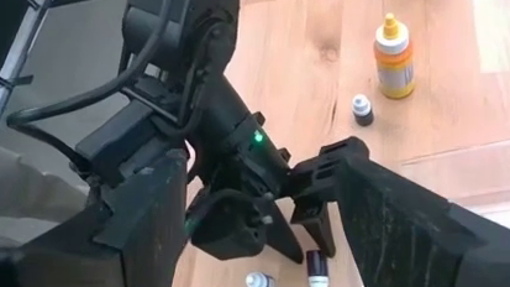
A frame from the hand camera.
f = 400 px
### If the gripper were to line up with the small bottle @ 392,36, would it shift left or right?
right

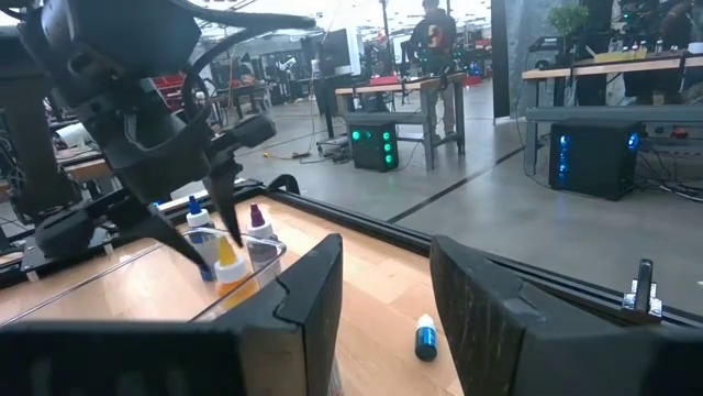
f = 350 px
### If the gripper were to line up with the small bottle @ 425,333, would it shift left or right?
right

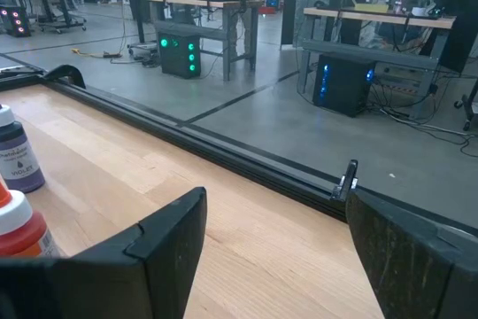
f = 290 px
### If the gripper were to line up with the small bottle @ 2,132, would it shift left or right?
left

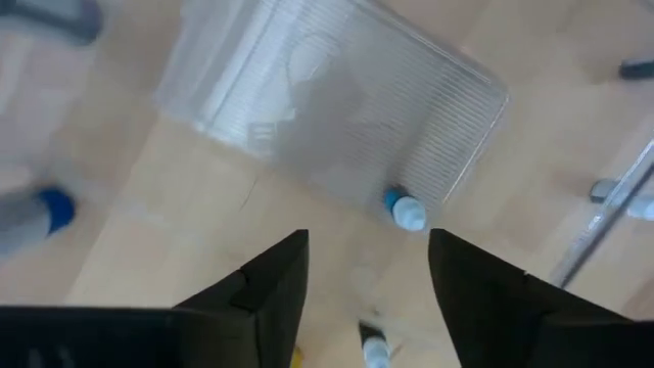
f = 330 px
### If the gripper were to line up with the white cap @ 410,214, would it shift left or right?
right

